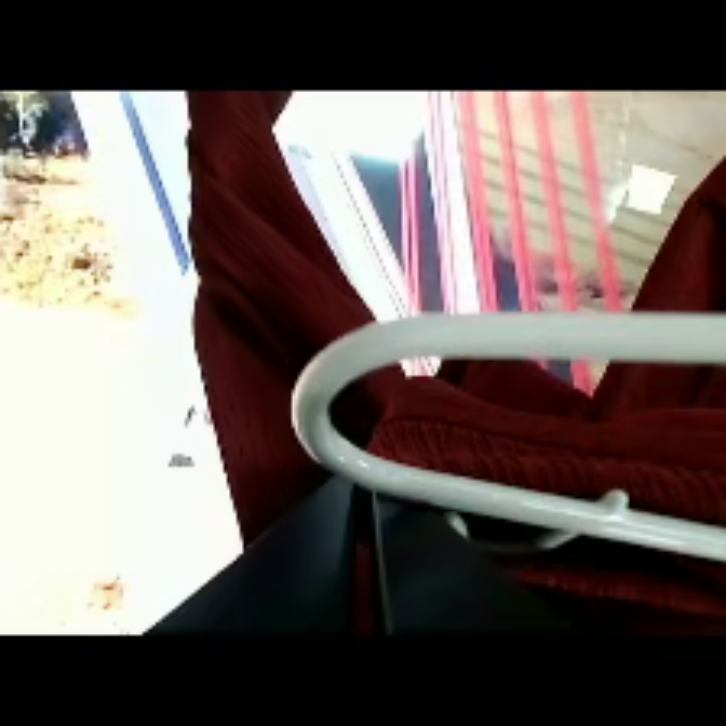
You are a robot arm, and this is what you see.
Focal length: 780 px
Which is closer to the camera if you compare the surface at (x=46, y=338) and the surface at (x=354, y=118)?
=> The surface at (x=46, y=338)
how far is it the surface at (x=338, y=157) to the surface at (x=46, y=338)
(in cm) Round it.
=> 15 centimeters
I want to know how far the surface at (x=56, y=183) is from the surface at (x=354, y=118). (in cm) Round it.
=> 13 centimeters
